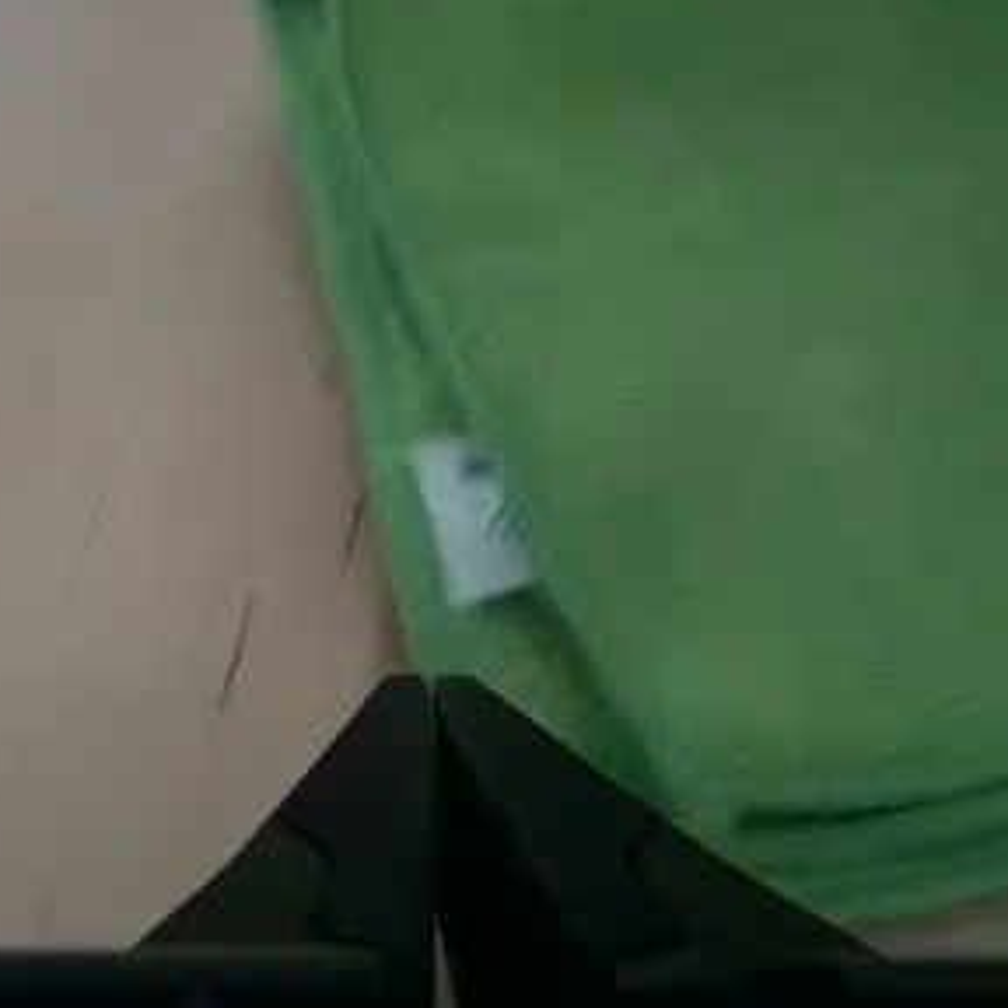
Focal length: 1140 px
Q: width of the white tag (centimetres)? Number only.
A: 1.0
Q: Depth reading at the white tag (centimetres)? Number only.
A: 13.4
